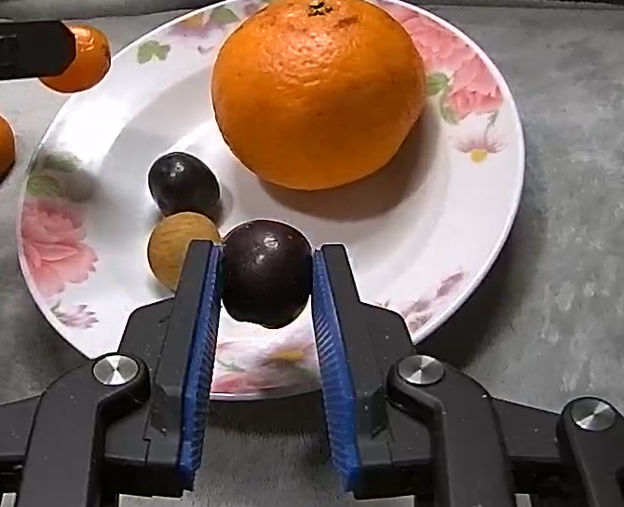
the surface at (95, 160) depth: 22 centimeters
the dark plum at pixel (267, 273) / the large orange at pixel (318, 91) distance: 7 centimeters
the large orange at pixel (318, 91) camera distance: 16 centimeters
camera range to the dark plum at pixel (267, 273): 12 centimeters
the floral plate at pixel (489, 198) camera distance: 17 centimeters
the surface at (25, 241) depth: 18 centimeters
